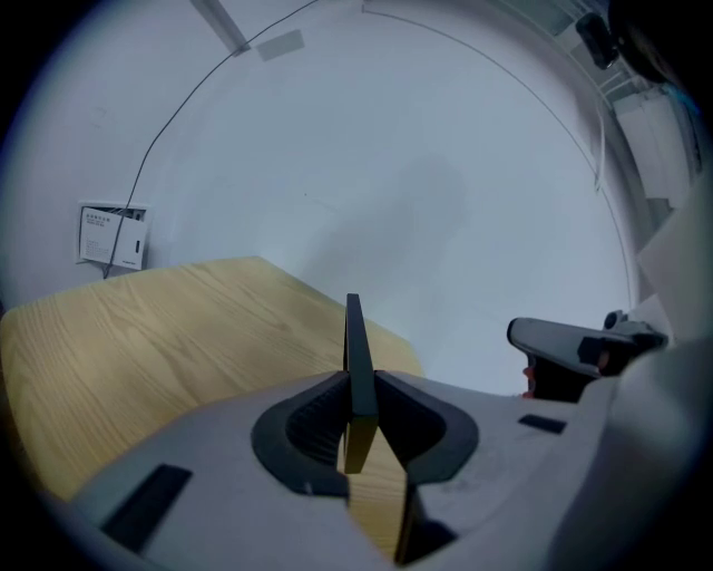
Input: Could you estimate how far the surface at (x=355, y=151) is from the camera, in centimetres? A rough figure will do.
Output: Approximately 43 centimetres.
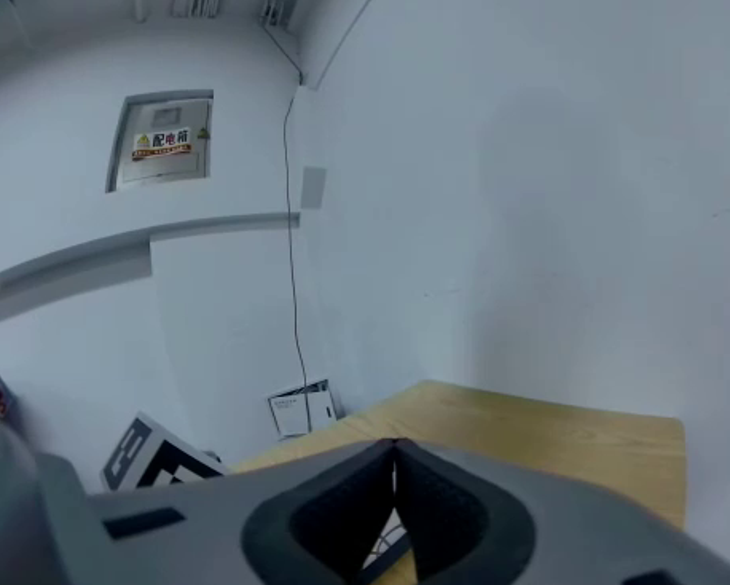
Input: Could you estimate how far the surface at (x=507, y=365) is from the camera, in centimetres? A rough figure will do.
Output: Approximately 43 centimetres.
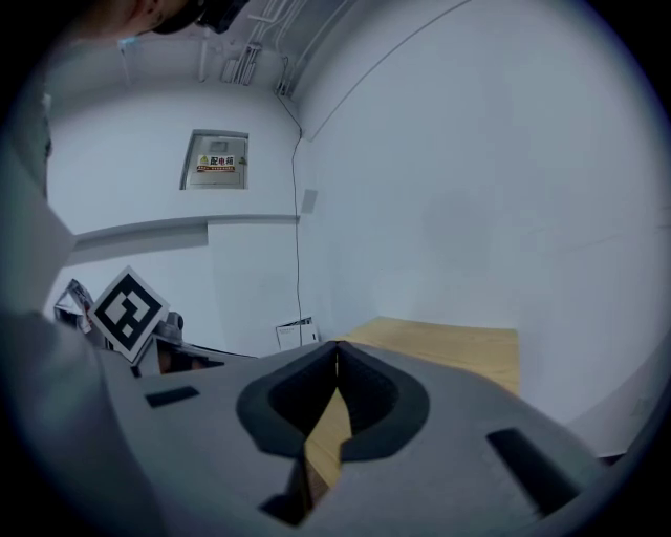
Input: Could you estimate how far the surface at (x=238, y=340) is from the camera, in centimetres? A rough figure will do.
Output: Approximately 88 centimetres.
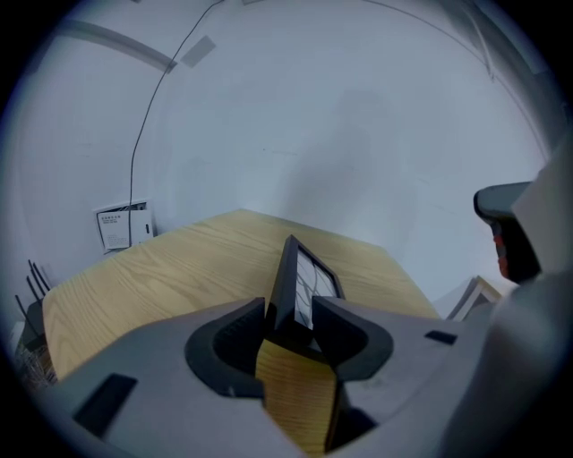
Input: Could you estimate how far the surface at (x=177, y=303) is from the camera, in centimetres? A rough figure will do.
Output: Approximately 12 centimetres.
